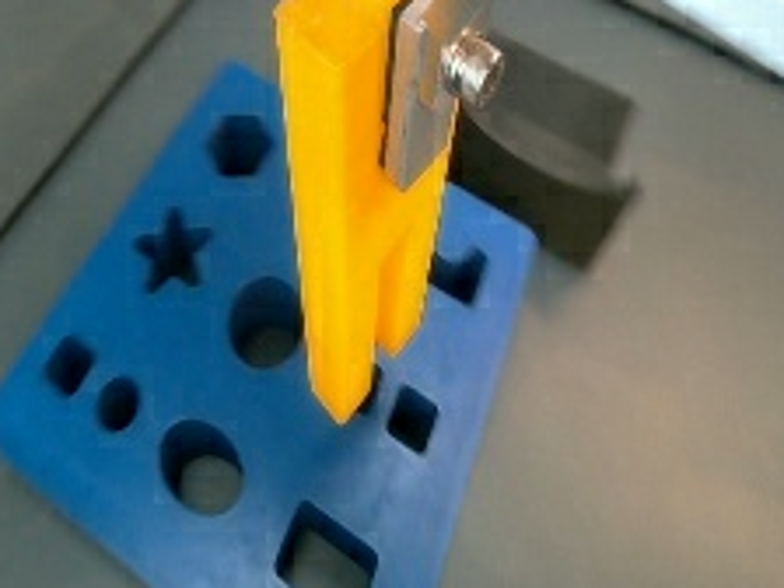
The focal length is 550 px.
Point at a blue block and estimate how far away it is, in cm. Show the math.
Location: (330, 554)
Edges: (91, 252), (461, 498)
Span in the image = √((461 − 91)² + (498 − 252)²) = 444 px
True span ≈ 22.7 cm
Distance = focal length × true span / span in the image = 550 × 22.7 / 444 = 28.1 cm
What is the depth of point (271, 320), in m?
0.347
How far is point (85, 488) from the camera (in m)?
0.263
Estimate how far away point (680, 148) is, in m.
0.435
